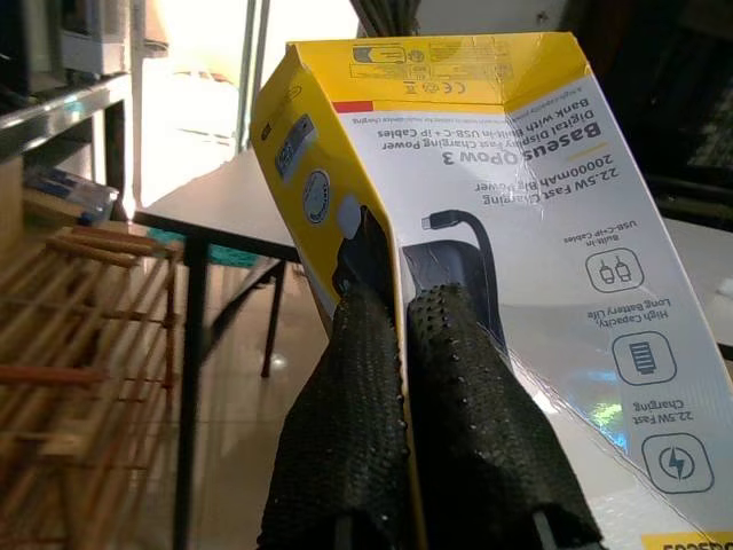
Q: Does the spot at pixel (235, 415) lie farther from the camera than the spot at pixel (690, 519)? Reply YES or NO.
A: YES
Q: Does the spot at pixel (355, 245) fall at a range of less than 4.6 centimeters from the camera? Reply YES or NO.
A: NO
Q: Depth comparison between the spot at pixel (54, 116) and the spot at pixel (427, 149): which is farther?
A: the spot at pixel (54, 116)
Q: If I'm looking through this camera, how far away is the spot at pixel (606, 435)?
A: 10.4 centimeters
